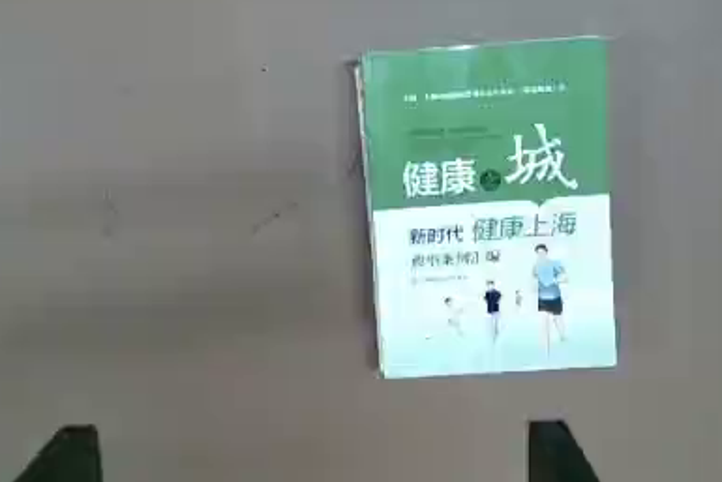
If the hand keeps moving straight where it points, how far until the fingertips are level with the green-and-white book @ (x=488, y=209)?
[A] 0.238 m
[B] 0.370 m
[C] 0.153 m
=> B
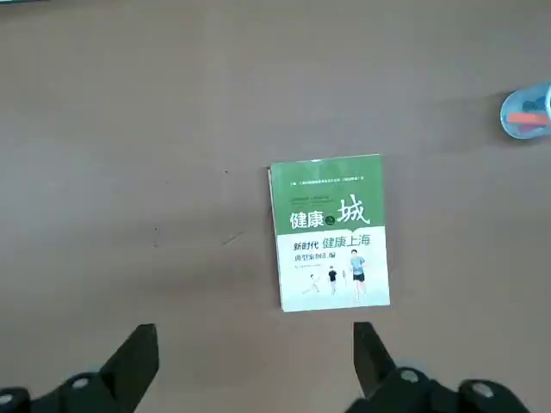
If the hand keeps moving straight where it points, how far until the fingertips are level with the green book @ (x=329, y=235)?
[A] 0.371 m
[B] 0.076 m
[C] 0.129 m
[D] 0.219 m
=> A
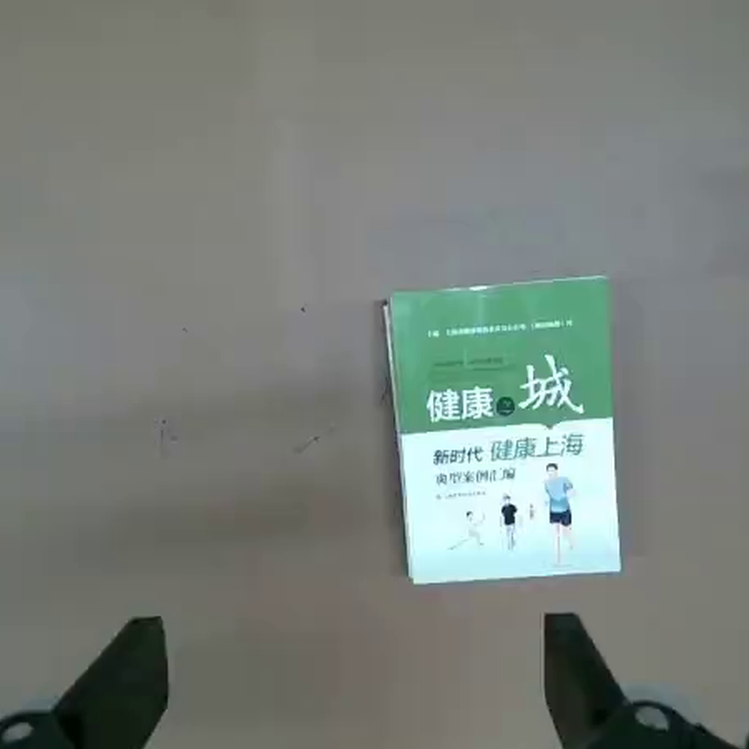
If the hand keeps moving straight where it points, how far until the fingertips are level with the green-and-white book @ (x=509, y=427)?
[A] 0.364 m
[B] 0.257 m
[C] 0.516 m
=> A
